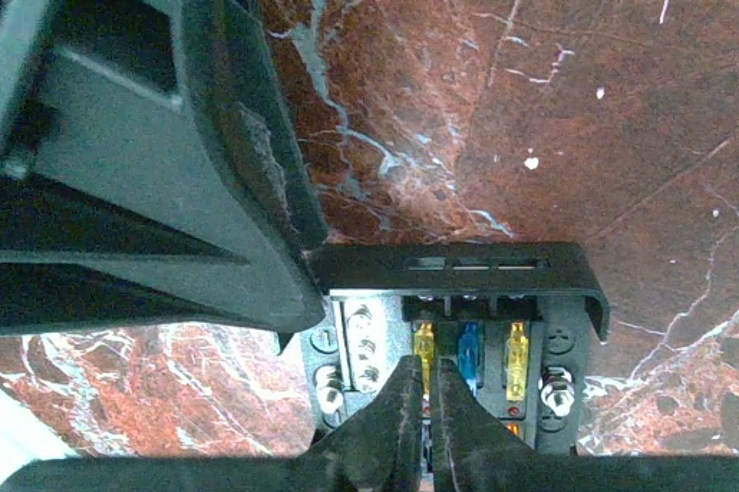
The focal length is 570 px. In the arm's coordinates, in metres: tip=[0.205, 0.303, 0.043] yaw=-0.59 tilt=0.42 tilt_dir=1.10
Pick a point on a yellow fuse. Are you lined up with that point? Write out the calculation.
Yellow fuse: pixel (518, 343)
Going straight down, the gripper lands at: (419, 306)
Gap right in the picture ≈ 0.028 m
Gap up in the picture ≈ 0.004 m
Picture right, in the arm's axes = (cos(yaw), sin(yaw)) = (cos(-0.59), sin(-0.59)) = (0.831, -0.556)
Picture up, in the arm's axes = (-sin(yaw), cos(yaw)) = (0.556, 0.831)
Move = gap right * picture right + gap up * picture up = 0.028 * (0.831, -0.556) + 0.004 * (0.556, 0.831) = (0.025, -0.012) m
Goal = tip + move = (0.205, 0.303) + (0.025, -0.012) = (0.230, 0.291) m
Length of the move = sqrt(0.025^2 + (-0.012)^2) = 0.028 m
Lined up (within 0.02 m)? 0.028 >= 0.02, so no
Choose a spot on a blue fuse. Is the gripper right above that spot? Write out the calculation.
Blue fuse: pixel (467, 350)
Going straight down, the gripper lands at: (419, 306)
Gap right in the picture ≈ 0.014 m
Gap up in the picture ≈ 0.004 m
Picture right, in the arm's axes = (cos(yaw), sin(yaw)) = (cos(-0.59), sin(-0.59)) = (0.831, -0.556)
Picture up, in the arm's axes = (-sin(yaw), cos(yaw)) = (0.556, 0.831)
Move = gap right * picture right + gap up * picture up = 0.014 * (0.831, -0.556) + 0.004 * (0.556, 0.831) = (0.014, -0.004) m
Goal = tip + move = (0.205, 0.303) + (0.014, -0.004) = (0.219, 0.299) m
Length of the move = sqrt(0.014^2 + (-0.004)^2) = 0.015 m
Lined up (within 0.02 m)? 0.015 < 0.02, so yes
